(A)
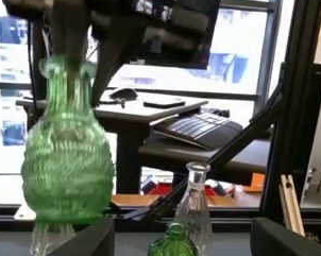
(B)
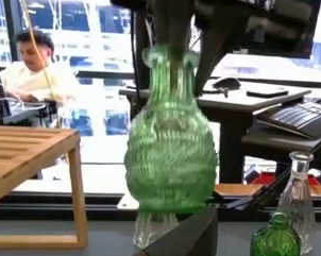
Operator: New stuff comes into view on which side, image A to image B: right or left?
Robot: Left.
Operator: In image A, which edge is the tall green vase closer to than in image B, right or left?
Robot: Left.
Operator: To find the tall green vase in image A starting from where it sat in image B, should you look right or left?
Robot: Left.
